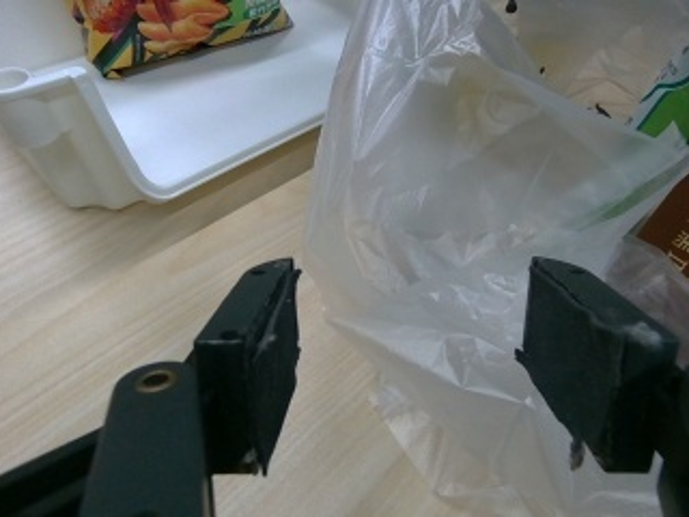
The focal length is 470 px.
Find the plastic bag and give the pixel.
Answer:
(457, 162)

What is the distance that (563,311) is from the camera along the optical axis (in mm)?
83

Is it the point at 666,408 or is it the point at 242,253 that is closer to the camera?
the point at 666,408

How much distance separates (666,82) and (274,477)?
189 millimetres

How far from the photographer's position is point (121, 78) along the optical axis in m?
0.329

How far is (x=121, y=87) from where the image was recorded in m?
0.323

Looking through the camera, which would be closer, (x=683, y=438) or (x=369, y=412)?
(x=683, y=438)

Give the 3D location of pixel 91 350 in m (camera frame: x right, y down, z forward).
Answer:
(-0.105, 0.038, 0.201)

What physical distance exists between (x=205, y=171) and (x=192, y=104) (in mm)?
104

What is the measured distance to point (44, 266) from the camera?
0.750 ft

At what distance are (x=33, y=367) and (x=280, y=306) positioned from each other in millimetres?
163

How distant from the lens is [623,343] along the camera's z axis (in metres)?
0.067

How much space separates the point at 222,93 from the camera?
324 mm

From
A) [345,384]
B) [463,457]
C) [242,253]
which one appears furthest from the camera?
[242,253]

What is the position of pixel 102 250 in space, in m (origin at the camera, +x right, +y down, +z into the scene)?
(-0.118, -0.004, 0.235)

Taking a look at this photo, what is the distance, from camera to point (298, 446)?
0.583 ft

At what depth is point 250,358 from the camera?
0.232 ft

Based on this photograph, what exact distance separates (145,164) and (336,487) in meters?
0.203
